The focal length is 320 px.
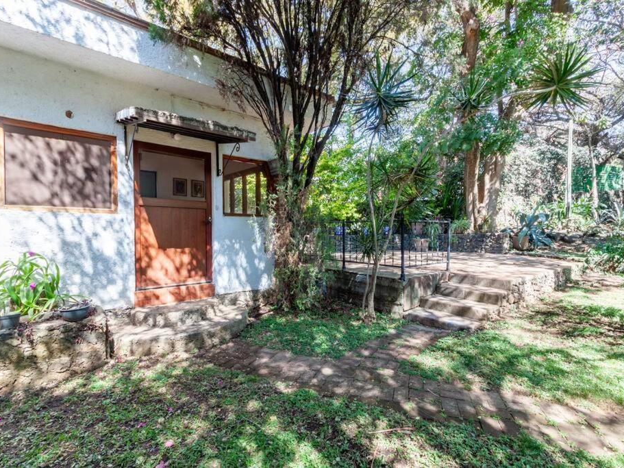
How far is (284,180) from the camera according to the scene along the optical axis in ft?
15.7

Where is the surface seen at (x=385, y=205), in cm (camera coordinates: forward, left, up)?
(471, -109, 41)

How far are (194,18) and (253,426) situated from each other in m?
4.63

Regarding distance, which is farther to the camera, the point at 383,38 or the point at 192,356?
the point at 383,38

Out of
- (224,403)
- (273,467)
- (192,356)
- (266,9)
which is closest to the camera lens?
(273,467)

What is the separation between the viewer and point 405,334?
159 inches

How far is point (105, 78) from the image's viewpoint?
404cm

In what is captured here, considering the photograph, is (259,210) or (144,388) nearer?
(144,388)

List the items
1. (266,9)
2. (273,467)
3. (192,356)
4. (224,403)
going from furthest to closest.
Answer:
(266,9), (192,356), (224,403), (273,467)

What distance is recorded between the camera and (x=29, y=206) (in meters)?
3.58

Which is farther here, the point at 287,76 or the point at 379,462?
the point at 287,76

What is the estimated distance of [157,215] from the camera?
4.54 metres

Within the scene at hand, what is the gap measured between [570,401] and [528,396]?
30 cm

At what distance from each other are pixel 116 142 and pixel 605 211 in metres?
11.7

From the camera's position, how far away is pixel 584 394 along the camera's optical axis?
2.63 m

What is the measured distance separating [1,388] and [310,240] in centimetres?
345

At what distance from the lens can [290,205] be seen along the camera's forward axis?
15.4 feet

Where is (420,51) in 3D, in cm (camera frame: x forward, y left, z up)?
(560, -192, 321)

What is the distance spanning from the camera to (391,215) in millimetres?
4449

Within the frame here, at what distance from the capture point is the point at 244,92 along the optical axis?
15.5 feet

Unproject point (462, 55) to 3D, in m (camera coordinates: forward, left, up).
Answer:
(8.71, -4.14, 4.90)

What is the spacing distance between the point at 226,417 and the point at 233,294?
2.79 metres

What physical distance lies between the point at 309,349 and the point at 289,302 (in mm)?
1371
